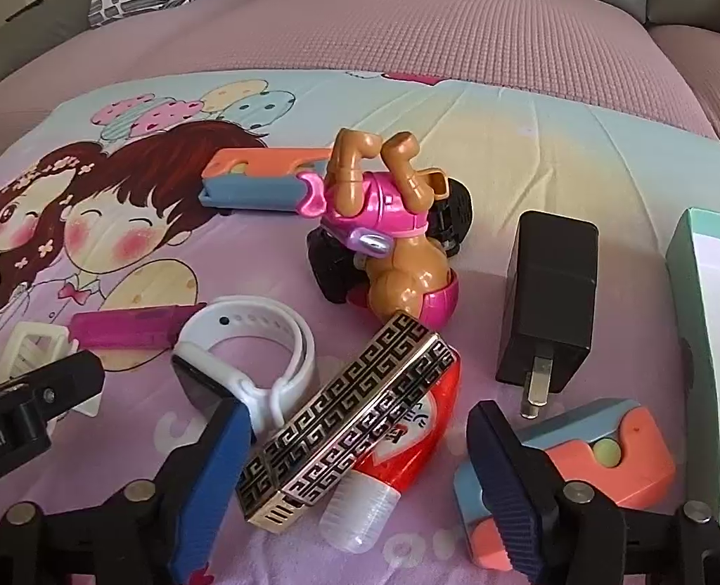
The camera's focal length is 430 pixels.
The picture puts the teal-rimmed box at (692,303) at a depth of 13 cm.
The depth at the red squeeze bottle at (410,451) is 12 cm.
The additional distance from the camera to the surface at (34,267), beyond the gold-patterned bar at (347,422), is 10 cm.
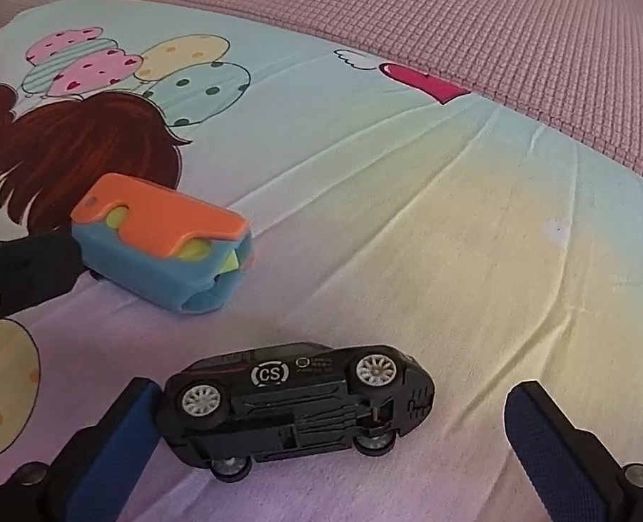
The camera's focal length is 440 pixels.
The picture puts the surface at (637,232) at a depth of 16 cm.
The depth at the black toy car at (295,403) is 10 cm.
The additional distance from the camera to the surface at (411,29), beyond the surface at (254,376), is 17 cm.
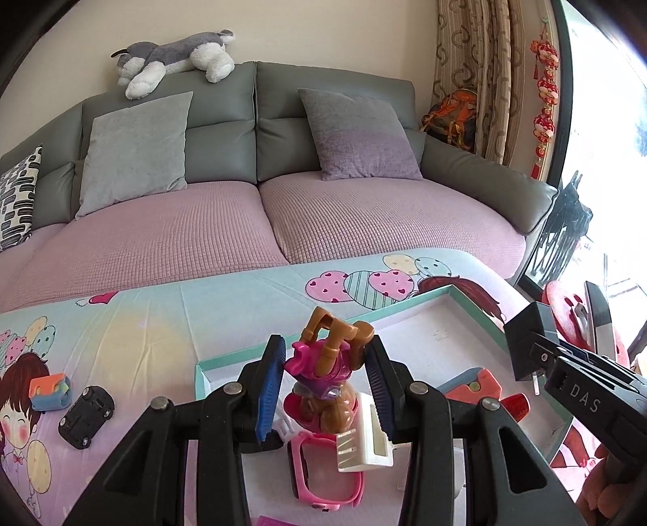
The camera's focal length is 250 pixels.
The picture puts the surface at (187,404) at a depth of 7 cm.
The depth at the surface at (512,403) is 14 cm.
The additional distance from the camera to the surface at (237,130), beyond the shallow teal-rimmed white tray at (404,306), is 48 cm.
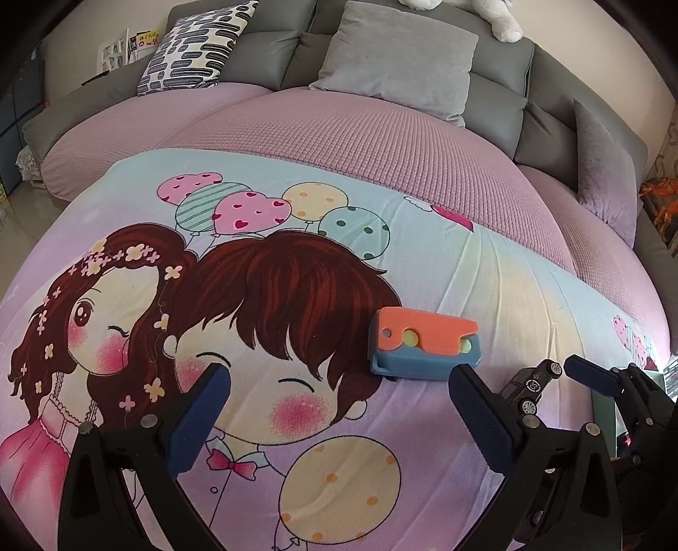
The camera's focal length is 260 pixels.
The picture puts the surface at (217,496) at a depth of 9 cm.
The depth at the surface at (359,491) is 10 cm.
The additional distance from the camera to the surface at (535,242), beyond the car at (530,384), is 16 cm.
